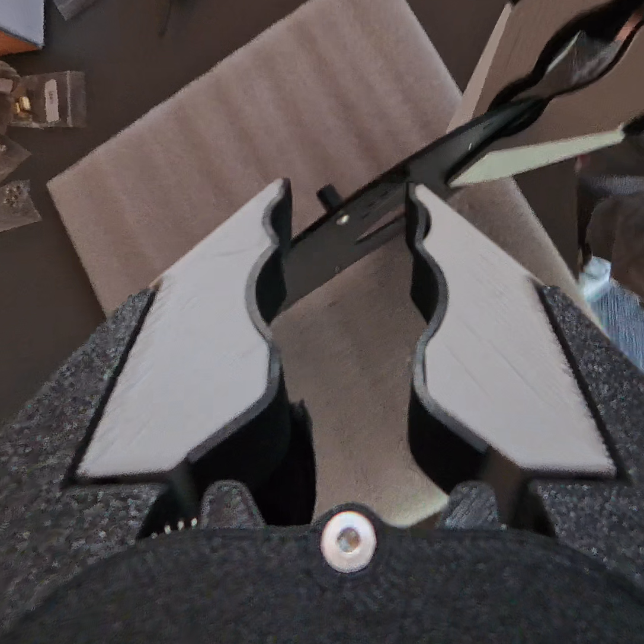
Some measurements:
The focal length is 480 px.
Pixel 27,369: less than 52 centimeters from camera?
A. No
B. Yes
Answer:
B
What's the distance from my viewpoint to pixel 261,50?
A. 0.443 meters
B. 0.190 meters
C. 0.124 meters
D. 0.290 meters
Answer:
D
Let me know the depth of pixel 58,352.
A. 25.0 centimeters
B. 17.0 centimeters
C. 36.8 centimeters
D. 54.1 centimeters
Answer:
C
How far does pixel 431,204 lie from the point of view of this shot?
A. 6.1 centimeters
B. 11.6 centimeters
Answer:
B
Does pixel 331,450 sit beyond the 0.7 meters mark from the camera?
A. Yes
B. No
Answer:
B
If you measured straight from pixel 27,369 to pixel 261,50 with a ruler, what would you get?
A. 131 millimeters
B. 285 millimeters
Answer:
B
